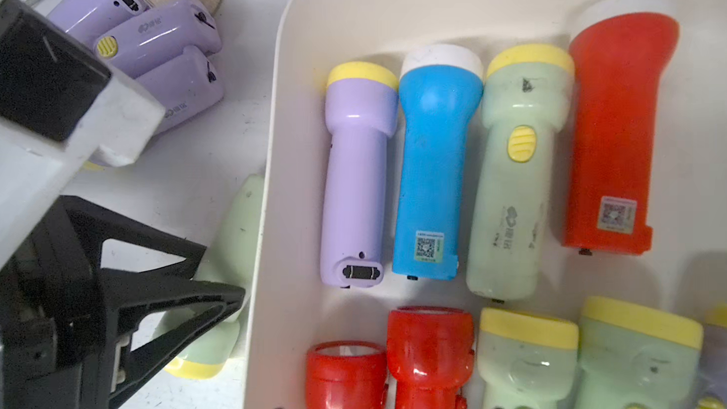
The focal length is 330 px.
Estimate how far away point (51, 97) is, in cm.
10.9
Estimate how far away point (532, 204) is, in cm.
16.3
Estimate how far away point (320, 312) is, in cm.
20.1
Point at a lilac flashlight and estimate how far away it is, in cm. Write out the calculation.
Pixel: (363, 84)
Opposite edges: (355, 285), (363, 62)
Span in the image = sqrt((363 - 355)^2 + (285 - 62)^2) = 223 px
Real span ≈ 11.7 cm
Distance from the camera = focal length * real span / span in the image = 330 * 11.7 / 223 = 17.3 cm
